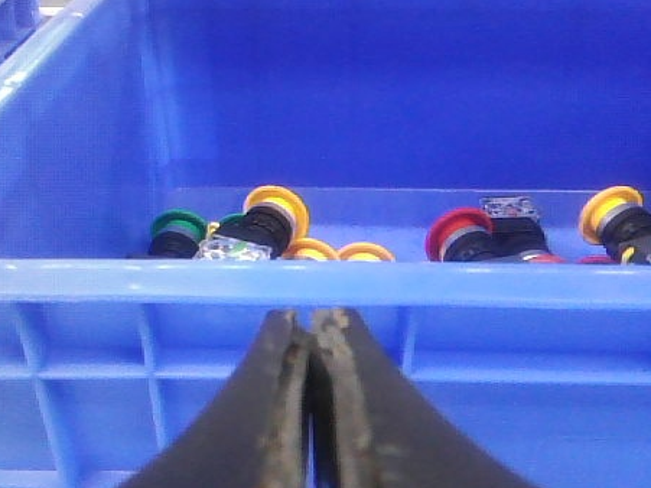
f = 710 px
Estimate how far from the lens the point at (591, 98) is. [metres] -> It's 0.467 metres away.
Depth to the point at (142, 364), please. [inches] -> It's roughly 7.1 inches from the lens.
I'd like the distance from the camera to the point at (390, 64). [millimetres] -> Somewhere near 445 millimetres.
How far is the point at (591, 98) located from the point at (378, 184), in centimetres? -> Looks like 14.9 centimetres.
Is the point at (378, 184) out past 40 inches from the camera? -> No
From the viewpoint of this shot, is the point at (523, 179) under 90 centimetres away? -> Yes
